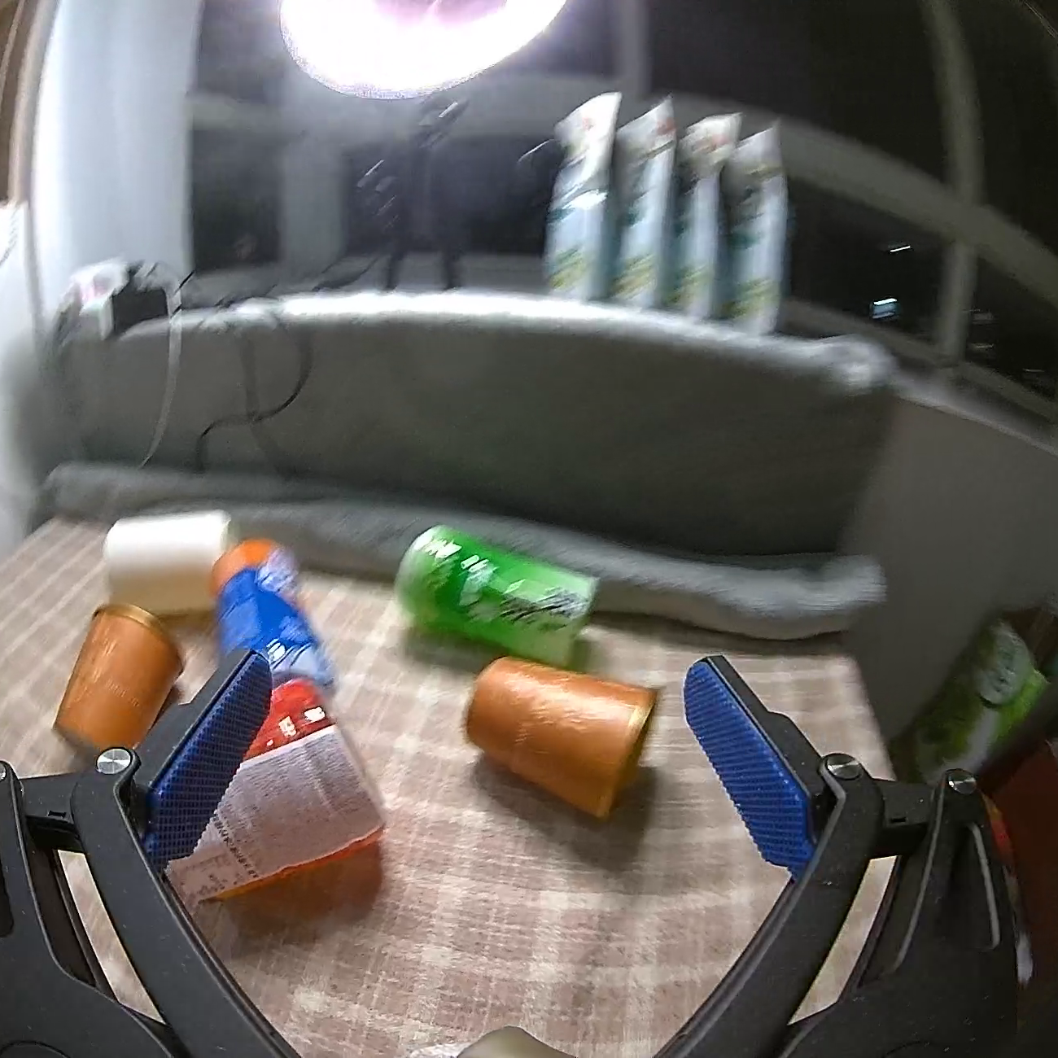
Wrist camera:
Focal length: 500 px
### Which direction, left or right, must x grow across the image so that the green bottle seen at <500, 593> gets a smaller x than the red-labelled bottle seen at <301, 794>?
left

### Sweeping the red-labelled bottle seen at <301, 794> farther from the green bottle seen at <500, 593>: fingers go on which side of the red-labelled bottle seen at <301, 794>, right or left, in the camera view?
right

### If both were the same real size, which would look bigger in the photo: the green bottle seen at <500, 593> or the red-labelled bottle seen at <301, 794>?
the red-labelled bottle

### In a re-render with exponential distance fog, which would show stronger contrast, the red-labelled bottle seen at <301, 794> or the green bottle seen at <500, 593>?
the red-labelled bottle

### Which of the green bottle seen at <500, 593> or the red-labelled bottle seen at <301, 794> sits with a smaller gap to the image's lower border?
the red-labelled bottle

